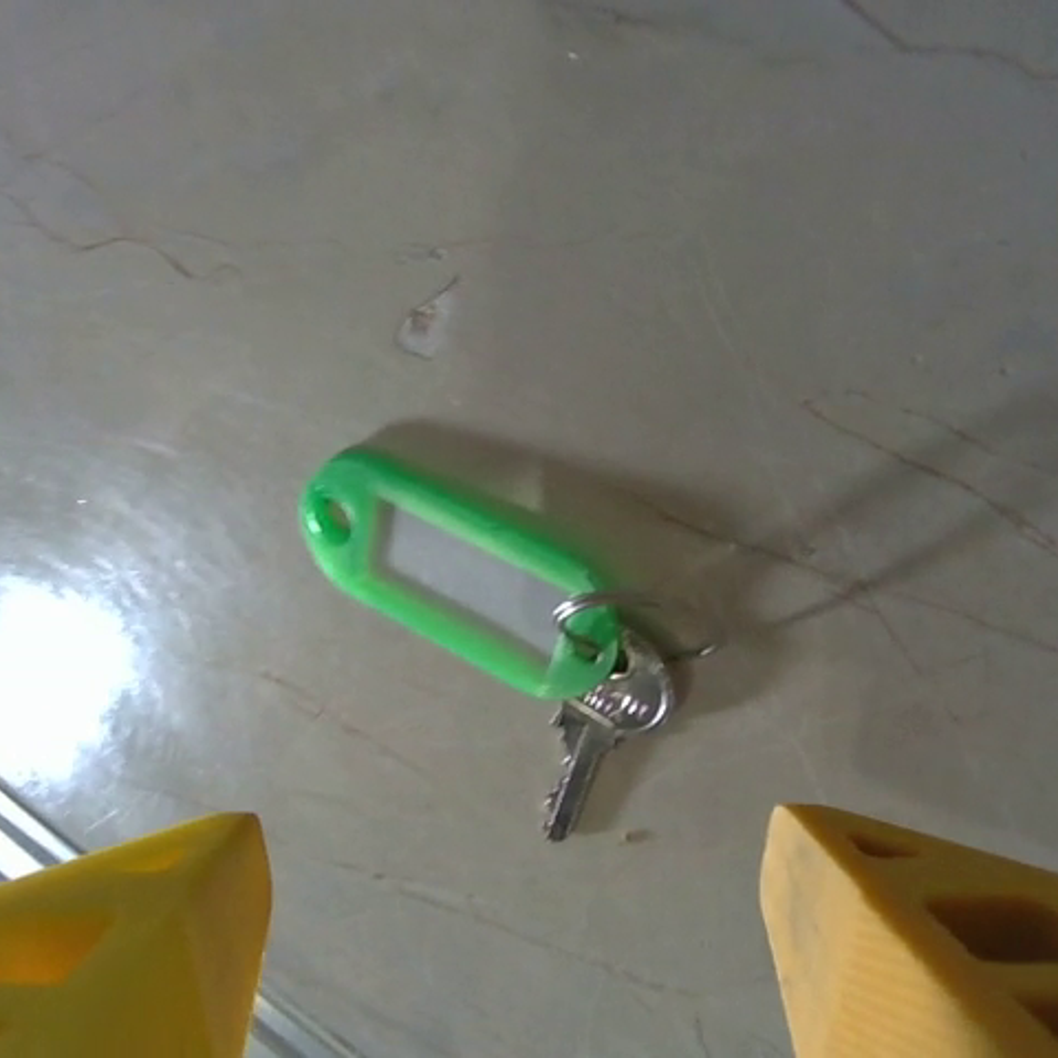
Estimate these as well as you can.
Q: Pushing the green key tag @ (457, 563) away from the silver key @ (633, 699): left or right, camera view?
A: left
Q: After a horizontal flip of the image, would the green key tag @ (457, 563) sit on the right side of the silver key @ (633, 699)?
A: yes
